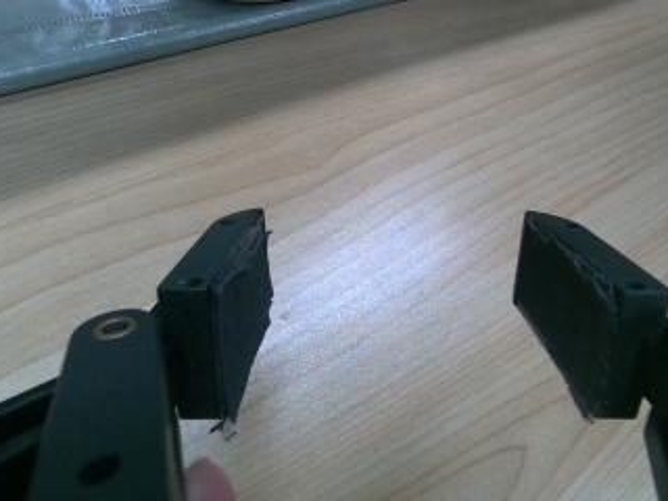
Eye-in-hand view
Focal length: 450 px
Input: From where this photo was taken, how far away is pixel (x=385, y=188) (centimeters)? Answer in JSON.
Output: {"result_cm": 17.8}
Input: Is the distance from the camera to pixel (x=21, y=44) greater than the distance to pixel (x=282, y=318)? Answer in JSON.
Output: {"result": true}
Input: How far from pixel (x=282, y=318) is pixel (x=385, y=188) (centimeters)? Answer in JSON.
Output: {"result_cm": 6.6}
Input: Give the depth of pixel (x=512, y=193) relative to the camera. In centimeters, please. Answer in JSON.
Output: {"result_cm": 18.7}
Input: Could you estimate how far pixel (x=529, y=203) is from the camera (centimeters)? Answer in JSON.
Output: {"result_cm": 18.5}
